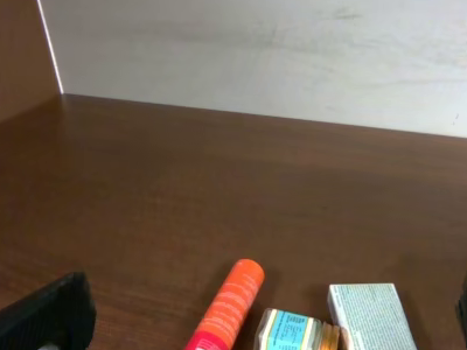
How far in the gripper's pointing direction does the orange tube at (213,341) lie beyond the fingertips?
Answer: Approximately 9.5 cm.
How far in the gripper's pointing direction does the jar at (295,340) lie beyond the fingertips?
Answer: Approximately 9.2 cm.
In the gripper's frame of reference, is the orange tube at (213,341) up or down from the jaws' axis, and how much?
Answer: Down 14.3 cm.
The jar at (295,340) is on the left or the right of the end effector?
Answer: Right.
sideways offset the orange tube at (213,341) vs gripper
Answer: Left 4.3 cm.
